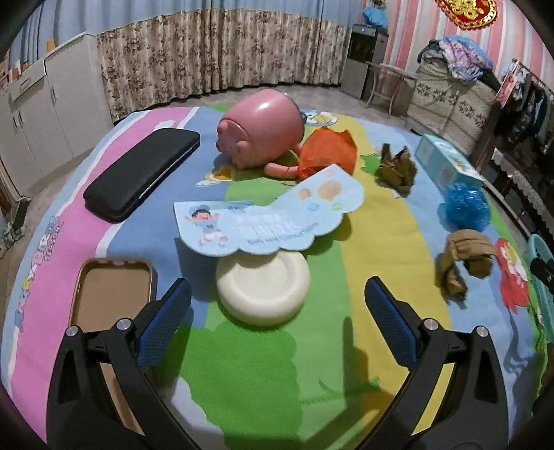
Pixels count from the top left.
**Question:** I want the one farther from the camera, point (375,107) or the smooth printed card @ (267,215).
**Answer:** point (375,107)

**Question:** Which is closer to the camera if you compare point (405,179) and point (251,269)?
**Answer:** point (251,269)

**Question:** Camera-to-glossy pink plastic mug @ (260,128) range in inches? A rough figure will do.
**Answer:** 7

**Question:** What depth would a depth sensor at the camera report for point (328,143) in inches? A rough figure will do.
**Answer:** 10

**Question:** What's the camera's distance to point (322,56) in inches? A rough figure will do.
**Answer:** 80

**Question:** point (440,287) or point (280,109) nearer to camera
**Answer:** point (440,287)

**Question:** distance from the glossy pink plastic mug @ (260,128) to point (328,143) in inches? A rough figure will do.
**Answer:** 4

